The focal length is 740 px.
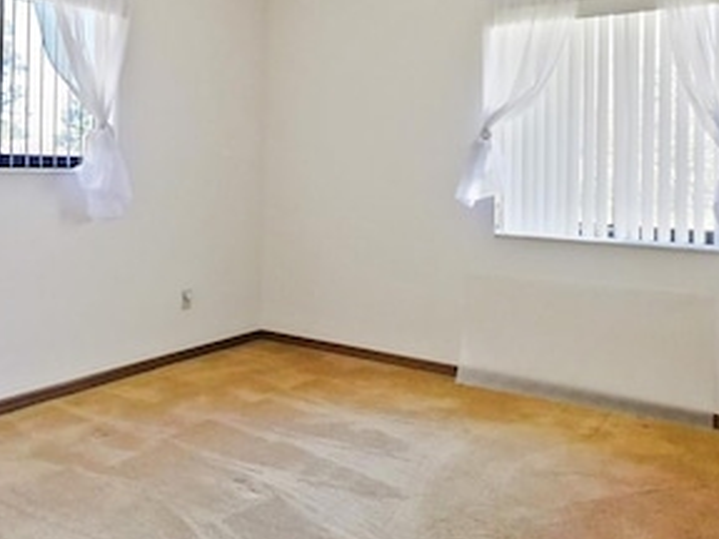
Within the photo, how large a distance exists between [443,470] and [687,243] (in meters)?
1.70

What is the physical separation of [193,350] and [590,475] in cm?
257

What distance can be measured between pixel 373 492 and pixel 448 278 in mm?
1809

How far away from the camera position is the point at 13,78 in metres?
3.48

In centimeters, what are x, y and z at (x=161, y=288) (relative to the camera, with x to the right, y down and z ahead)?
(-120, 9, 445)

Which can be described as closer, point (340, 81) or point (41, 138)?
point (41, 138)

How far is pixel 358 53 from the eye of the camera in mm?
4618

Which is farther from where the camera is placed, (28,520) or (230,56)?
(230,56)

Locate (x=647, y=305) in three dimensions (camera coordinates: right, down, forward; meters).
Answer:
(1.46, 0.16, 3.84)

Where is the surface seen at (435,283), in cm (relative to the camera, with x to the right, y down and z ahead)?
(45, 6, 450)

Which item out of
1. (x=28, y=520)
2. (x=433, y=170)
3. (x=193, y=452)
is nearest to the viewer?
(x=28, y=520)

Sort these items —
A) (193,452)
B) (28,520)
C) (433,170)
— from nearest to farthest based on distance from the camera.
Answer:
1. (28,520)
2. (193,452)
3. (433,170)

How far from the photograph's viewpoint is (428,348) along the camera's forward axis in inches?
180

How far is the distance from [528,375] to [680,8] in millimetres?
2070

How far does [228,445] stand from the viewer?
3287 mm

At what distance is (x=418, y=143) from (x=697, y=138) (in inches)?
61.5

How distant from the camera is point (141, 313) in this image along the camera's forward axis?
4.33 metres

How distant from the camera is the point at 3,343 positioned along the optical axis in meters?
3.60

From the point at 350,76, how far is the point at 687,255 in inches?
89.1

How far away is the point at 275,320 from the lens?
17.1ft

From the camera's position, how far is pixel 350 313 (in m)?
4.85

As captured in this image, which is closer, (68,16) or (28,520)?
(28,520)

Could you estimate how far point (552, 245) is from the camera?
4.08 meters
